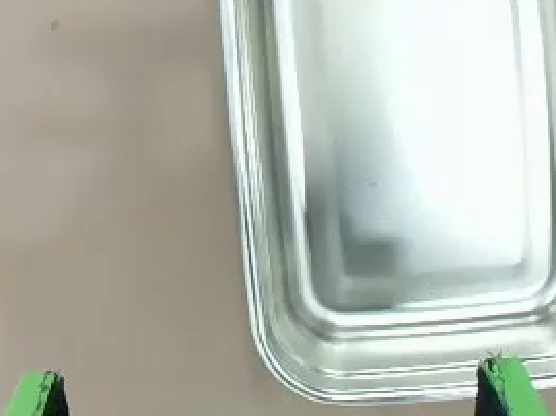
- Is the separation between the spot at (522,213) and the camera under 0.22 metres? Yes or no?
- No.
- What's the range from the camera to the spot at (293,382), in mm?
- 246 millimetres.
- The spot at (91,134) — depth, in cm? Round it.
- 29 centimetres.
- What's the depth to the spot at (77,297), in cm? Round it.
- 30 centimetres.
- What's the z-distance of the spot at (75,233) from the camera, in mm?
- 297 millimetres.
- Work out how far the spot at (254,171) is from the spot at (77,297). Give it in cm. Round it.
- 10 centimetres.
